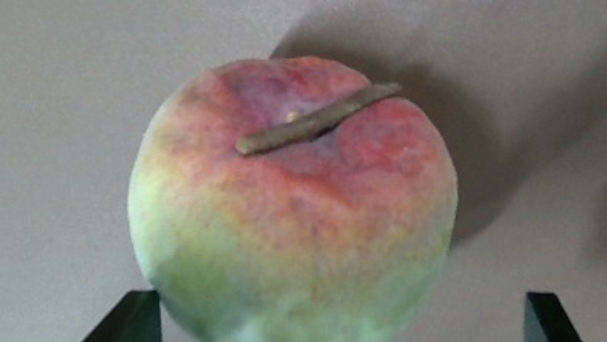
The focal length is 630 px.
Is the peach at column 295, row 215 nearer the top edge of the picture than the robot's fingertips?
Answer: yes
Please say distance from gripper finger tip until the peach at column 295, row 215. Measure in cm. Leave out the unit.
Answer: 4.7
